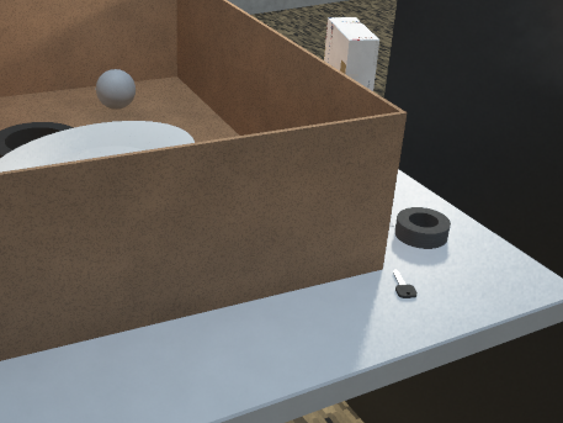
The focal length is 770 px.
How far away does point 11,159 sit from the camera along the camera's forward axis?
82.9 cm

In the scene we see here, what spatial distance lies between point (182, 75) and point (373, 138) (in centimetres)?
58.6

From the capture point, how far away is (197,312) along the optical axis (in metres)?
0.700

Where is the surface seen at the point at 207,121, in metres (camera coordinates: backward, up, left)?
(-1.084, 0.127, 0.105)

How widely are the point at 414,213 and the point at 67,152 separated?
0.394 metres

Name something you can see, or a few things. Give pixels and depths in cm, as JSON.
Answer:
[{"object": "ball", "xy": [115, 89], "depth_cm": 106.8}]

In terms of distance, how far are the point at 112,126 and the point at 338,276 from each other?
0.329 metres

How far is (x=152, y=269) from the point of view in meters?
0.654

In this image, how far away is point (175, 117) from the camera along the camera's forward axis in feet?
3.574

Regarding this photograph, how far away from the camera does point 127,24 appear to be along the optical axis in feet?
3.802

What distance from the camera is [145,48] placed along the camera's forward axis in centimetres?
119.1

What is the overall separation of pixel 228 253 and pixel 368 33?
380 millimetres

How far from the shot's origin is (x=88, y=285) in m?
0.631

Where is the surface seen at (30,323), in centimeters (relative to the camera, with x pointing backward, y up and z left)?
(-62.3, -9.3, 20.7)

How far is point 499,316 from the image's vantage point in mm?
728
